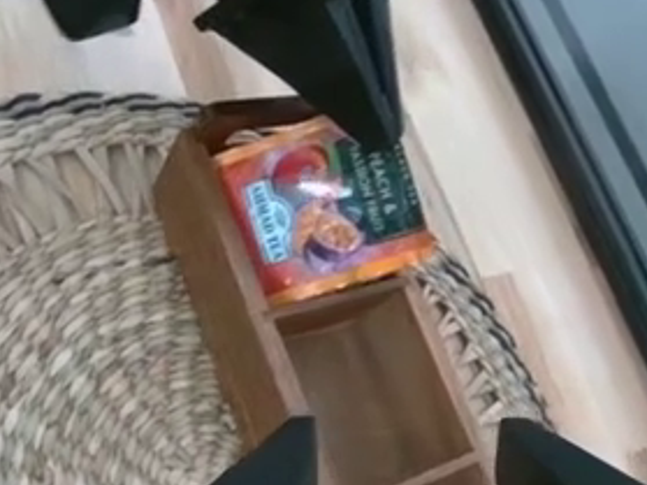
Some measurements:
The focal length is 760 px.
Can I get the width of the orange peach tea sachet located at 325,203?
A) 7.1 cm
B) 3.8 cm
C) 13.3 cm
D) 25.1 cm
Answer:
A)
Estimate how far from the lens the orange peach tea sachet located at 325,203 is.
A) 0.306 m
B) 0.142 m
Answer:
A)
